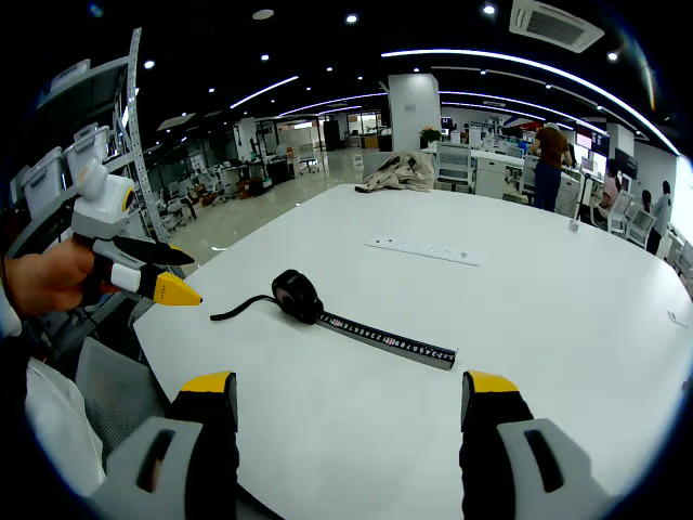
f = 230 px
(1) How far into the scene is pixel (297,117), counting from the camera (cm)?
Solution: It's about 518.2 centimetres away.
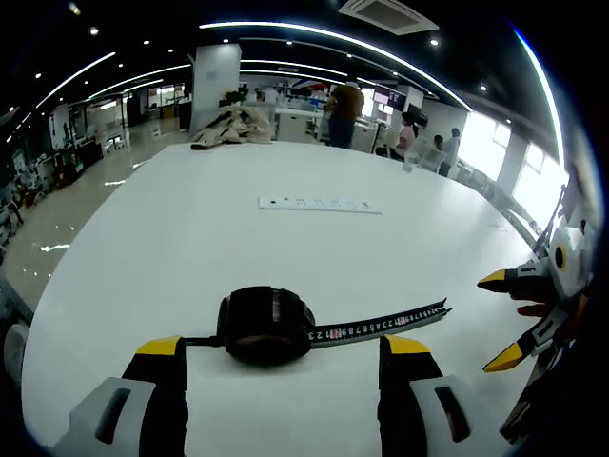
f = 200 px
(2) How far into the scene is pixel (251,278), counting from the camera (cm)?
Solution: It's about 27.1 centimetres away.
